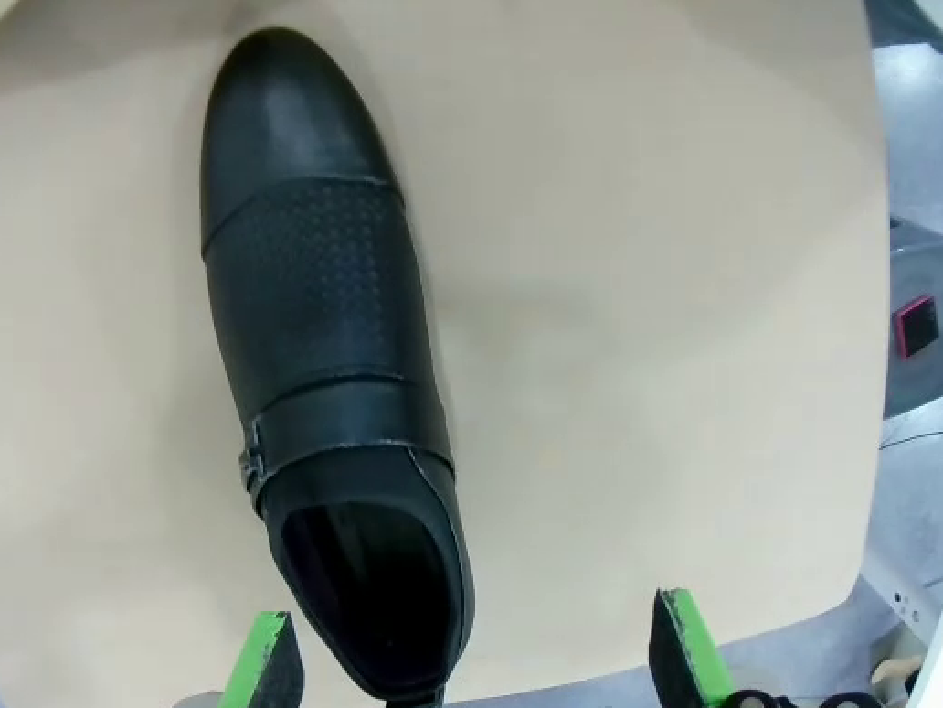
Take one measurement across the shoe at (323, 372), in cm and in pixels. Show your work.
True size ≈ 7.7 cm
Opposite edges: (231, 390), (432, 352)
Size in pixels = sqrt((432 - 231)^2 + (390 - 352)^2) = 205 px
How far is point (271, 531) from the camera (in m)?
0.22
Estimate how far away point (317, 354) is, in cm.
21.9
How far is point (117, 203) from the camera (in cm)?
26.8
